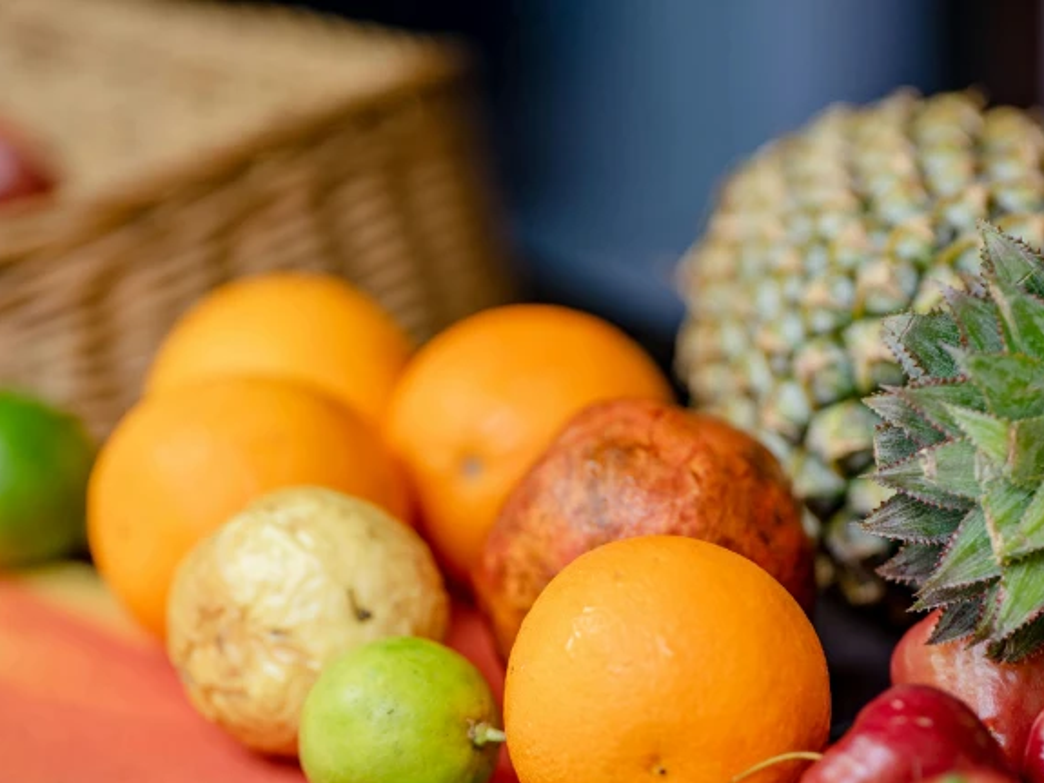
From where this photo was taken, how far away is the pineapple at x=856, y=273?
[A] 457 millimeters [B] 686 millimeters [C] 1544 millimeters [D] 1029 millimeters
[B]
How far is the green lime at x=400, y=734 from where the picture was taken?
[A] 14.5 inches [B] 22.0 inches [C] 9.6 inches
[B]
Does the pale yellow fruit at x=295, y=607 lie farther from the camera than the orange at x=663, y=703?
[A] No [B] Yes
[B]
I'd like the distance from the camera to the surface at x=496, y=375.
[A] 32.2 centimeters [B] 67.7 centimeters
[B]
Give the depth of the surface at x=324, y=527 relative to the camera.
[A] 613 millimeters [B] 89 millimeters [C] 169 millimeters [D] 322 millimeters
[A]
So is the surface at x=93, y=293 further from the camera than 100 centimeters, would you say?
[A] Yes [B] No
[B]
